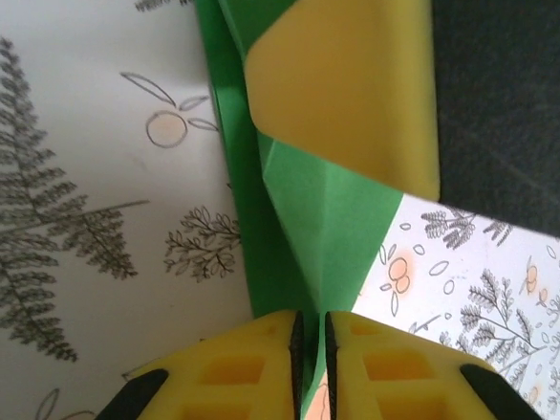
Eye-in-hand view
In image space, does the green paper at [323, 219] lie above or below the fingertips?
Above
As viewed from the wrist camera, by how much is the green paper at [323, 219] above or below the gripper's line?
1.9 centimetres up
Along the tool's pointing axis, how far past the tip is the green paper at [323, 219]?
Around 2.1 centimetres
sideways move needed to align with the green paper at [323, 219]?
0.3 centimetres to the right
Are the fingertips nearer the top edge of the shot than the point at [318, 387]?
Yes
